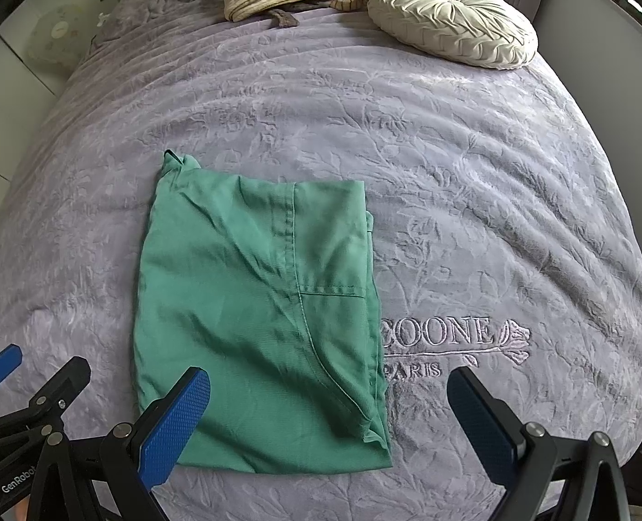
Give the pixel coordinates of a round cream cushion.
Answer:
(453, 21)

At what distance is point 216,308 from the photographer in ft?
0.825

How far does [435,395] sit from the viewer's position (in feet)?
0.759

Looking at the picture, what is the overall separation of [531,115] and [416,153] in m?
0.255

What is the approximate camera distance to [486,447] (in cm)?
6.3

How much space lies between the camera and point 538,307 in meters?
0.248

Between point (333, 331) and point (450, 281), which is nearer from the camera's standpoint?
point (333, 331)

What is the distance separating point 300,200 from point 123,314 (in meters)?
0.269

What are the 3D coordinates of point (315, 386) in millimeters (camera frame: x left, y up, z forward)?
(5, -102, 216)

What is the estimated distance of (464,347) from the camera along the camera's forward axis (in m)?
0.246

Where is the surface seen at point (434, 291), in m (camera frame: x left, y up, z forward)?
(-0.114, -0.029, 0.271)

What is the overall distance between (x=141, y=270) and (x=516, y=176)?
474 millimetres

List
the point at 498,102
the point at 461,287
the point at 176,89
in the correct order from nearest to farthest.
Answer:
the point at 461,287 < the point at 498,102 < the point at 176,89

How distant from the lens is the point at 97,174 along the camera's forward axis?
1.294ft

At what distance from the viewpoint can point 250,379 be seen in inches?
9.12

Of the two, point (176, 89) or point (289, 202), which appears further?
point (176, 89)

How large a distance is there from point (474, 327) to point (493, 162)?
0.219 meters

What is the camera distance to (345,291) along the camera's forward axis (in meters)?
0.238
